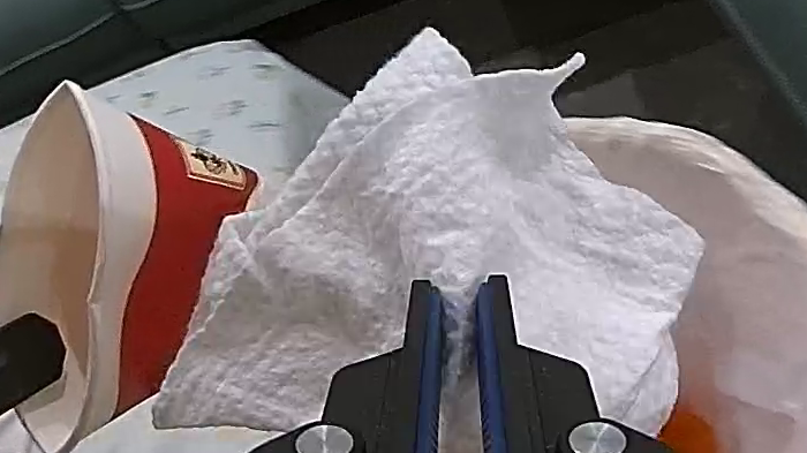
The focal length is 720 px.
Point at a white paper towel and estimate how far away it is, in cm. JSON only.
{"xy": [453, 178], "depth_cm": 13.8}
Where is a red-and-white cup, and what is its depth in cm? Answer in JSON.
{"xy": [113, 209], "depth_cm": 14.0}
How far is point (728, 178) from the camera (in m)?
0.311
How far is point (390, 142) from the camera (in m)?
0.140
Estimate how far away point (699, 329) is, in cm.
40.1
